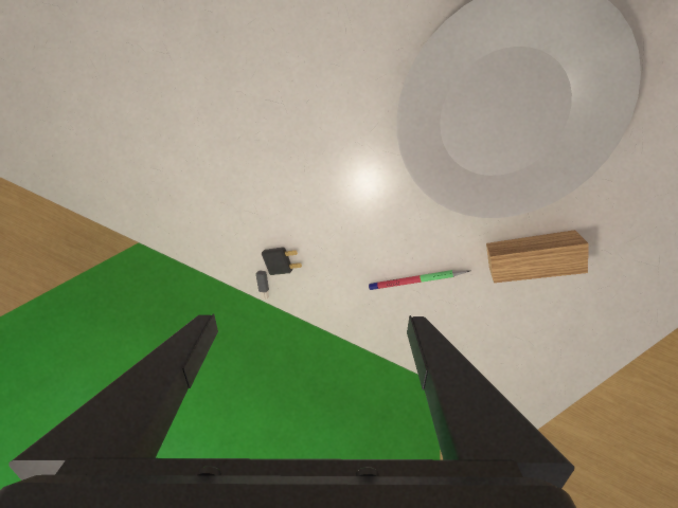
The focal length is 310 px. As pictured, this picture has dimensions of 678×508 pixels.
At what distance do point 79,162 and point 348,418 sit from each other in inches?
30.31

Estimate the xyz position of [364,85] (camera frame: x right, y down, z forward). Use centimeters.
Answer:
(2.9, -18.8, 34.5)

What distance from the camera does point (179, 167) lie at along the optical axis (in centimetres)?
45.9

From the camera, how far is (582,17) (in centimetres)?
26.6

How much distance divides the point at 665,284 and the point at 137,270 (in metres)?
1.14

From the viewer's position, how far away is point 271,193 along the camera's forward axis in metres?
0.44

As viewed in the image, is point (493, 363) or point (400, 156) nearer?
point (400, 156)

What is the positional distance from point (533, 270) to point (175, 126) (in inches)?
19.49

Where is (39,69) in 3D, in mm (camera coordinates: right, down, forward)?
(-427, -264, 443)

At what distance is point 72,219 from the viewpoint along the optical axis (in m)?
1.55

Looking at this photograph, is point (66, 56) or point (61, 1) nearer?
point (61, 1)

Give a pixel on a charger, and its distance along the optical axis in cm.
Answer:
(279, 260), 47.3 cm

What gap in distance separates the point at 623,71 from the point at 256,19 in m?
0.36

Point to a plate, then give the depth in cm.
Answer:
[517, 103], 31.4 cm

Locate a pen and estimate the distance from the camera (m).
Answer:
(416, 278), 0.432 m

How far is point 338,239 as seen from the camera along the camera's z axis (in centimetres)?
44.5

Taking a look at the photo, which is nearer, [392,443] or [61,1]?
[61,1]

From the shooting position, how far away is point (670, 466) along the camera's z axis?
129.8 cm

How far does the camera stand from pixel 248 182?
0.44 metres

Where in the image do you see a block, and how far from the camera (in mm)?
[538, 256], 347 mm

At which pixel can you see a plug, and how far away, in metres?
(263,284), 0.506 metres

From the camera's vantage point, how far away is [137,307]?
2.741 ft
